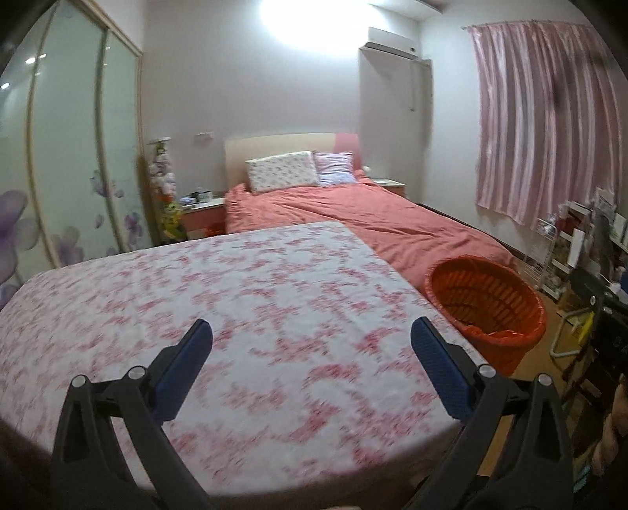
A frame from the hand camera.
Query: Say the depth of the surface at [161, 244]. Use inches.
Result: 89.1 in.
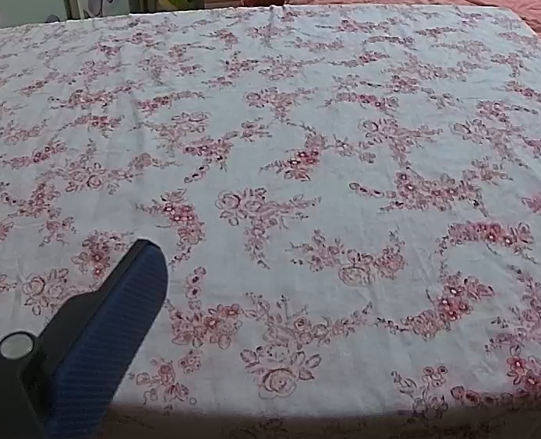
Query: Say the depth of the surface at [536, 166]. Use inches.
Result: 13.1 in.
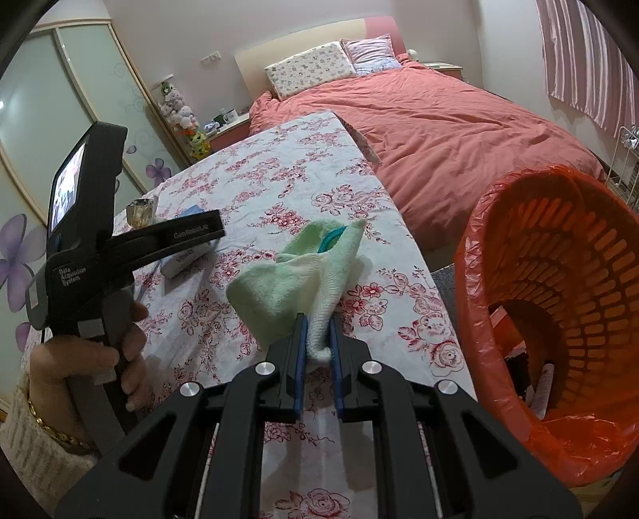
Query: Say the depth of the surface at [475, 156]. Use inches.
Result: 22.3 in.
